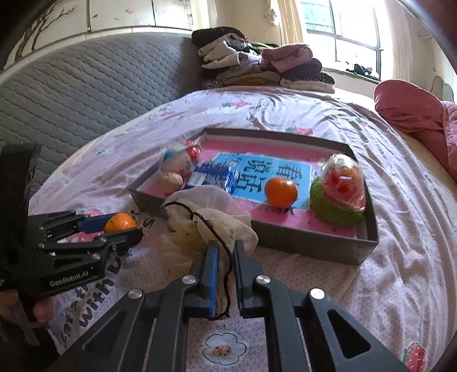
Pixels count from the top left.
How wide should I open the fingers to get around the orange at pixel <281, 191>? 0.038m, roughly.
